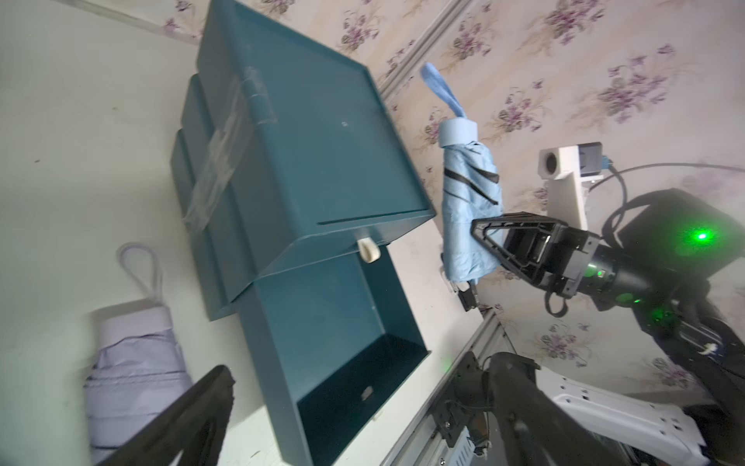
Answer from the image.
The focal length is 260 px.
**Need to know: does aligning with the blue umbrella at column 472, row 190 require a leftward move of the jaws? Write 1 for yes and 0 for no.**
0

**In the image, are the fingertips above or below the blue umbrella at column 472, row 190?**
below

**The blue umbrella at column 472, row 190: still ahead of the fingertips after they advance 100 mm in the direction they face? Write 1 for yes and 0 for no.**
1

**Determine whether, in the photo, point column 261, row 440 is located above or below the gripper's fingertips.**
below

